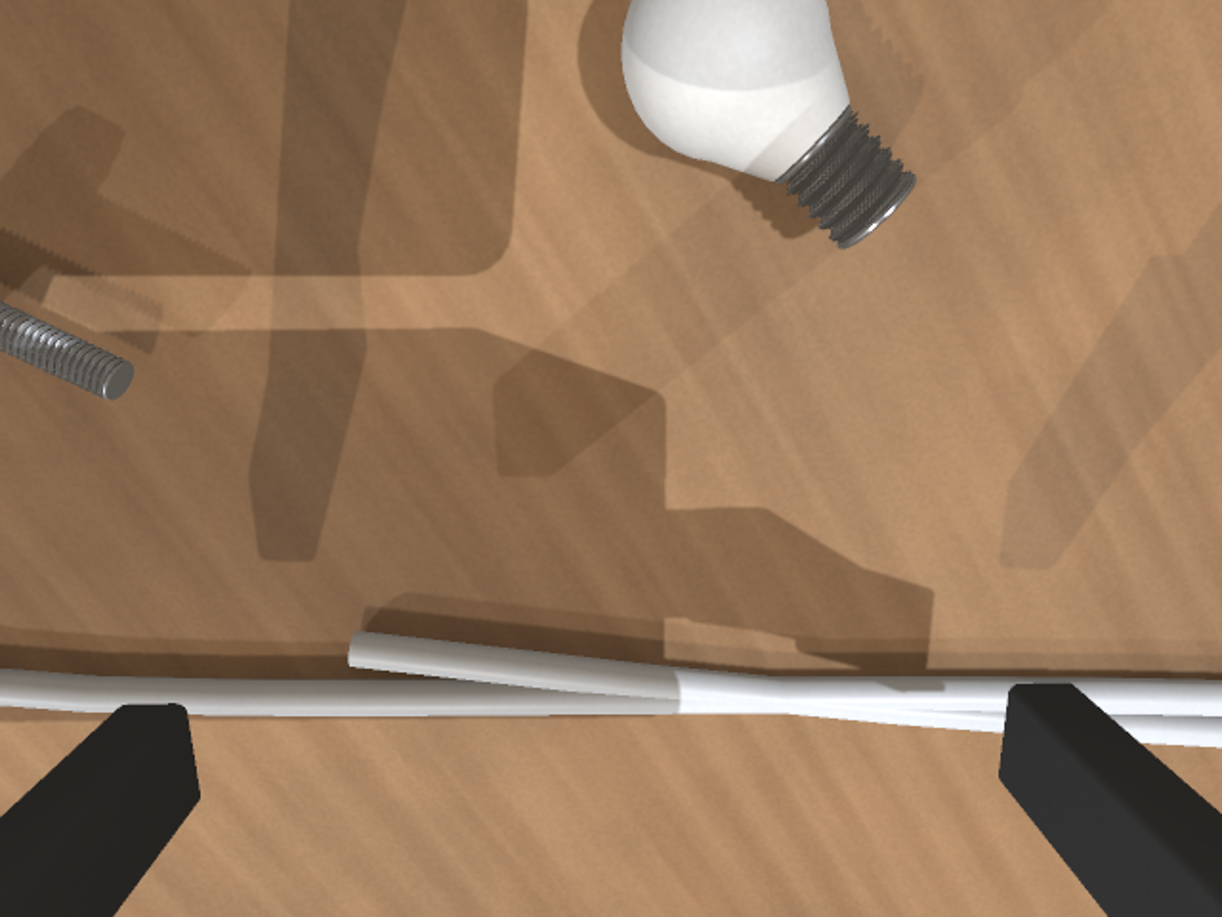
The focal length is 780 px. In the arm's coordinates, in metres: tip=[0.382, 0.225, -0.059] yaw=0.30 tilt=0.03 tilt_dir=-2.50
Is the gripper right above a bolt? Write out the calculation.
Bolt: at (63, 354)
Where the gripper would land: (604, 646)
Error right in the image: about -0.070 m
Error up in the image: about 0.048 m
Image right, in the arm's axes = (cos(yaw), sin(yaw)) = (cos(0.30), sin(0.30)) = (0.955, 0.296)
Image up, in the arm's axes = (-sin(yaw), cos(yaw)) = (-0.296, 0.955)
Move = error right * image right + error up * image up = -0.070 * (0.955, 0.296) + 0.048 * (-0.296, 0.955) = (-0.081, 0.025) m
Target = tip + move = (0.382, 0.225) + (-0.081, 0.025) = (0.301, 0.250) m
Length of the move = sqrt((-0.081)^2 + 0.025^2) = 0.085 m
Lined up (within 0.02 m)? 0.085 >= 0.02, so no
